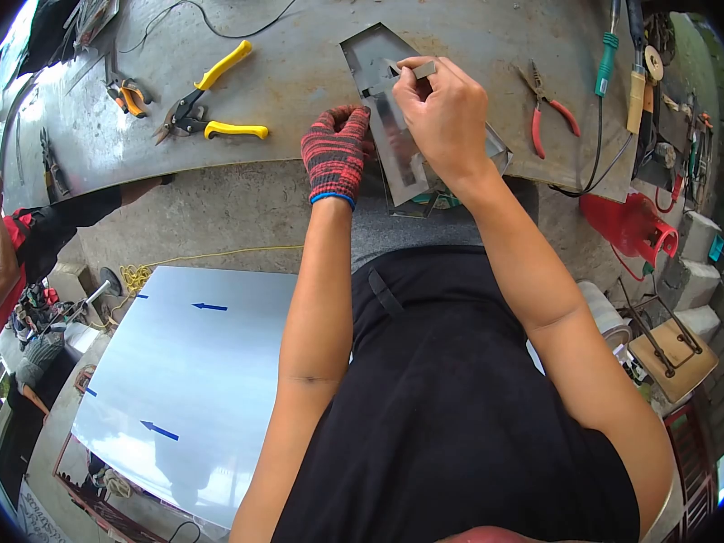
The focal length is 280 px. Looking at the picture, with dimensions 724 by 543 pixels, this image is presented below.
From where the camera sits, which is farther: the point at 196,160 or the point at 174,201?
the point at 174,201

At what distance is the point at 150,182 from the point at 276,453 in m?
1.390

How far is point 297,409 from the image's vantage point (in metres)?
0.270

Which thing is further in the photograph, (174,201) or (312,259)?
(174,201)

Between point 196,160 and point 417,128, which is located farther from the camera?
point 196,160

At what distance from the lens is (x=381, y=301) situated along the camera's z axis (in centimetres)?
45.6

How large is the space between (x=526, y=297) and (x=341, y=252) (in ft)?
0.754

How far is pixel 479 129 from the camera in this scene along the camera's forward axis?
0.219 m

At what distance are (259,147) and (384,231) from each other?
0.265 metres

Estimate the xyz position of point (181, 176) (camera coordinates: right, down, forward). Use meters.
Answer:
(-0.935, -0.491, 1.158)

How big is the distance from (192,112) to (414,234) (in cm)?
45.0

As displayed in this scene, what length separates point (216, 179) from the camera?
1.160 metres

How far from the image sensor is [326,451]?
20.9 centimetres

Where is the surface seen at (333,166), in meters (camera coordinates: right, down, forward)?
(-0.032, -0.116, 0.292)

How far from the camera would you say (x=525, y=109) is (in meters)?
0.313

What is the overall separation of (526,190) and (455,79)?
14.83 inches

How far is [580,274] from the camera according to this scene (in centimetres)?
134.4

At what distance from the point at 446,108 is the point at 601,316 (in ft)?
5.789

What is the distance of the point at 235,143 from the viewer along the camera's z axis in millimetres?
375

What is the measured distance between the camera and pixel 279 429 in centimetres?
25.4

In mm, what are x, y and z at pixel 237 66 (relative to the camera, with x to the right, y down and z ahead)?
(-187, -309, 303)

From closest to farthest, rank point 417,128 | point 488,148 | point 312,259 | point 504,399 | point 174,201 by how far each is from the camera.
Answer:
point 504,399 → point 417,128 → point 312,259 → point 488,148 → point 174,201

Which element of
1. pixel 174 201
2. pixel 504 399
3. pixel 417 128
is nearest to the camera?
pixel 504 399
